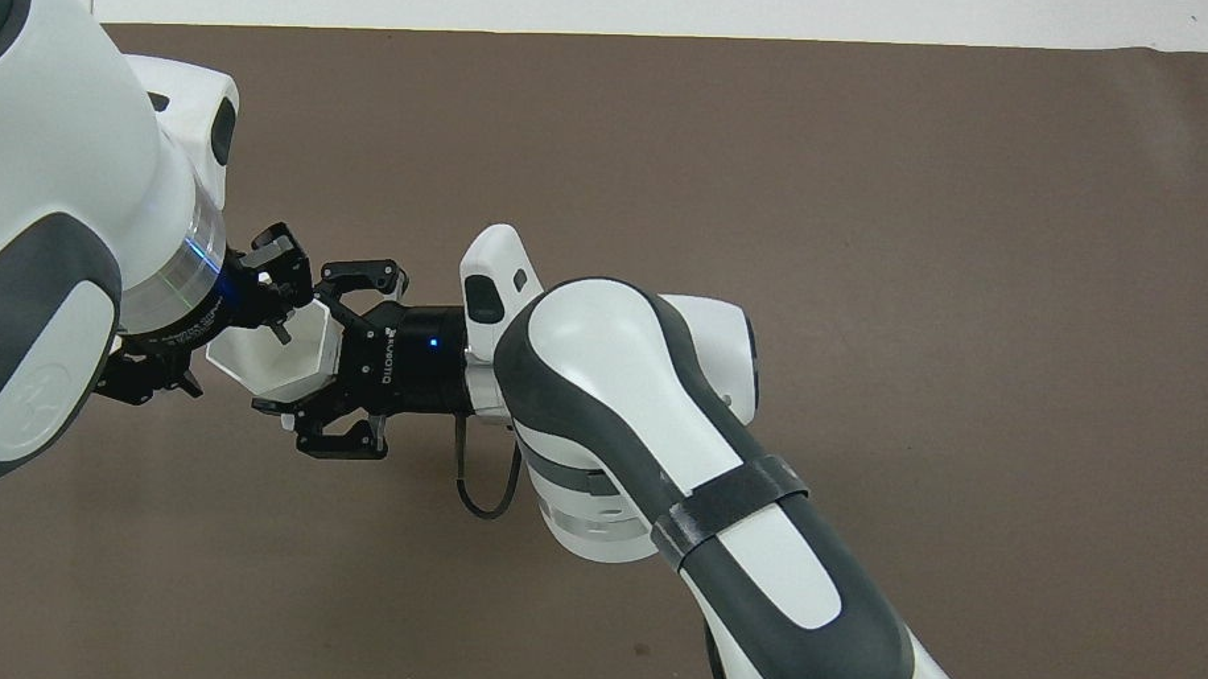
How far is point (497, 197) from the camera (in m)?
0.876
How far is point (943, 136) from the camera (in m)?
0.880
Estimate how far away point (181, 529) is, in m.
0.846
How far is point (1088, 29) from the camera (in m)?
0.890
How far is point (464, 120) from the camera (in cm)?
88.2
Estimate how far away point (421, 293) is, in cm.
86.5
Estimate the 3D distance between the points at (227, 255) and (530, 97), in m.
0.525
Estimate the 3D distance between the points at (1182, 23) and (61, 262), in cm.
108.7
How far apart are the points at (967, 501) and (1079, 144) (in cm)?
37.2
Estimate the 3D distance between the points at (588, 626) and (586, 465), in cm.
41.3
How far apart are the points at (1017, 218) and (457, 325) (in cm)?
62.8
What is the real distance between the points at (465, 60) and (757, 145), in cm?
29.8
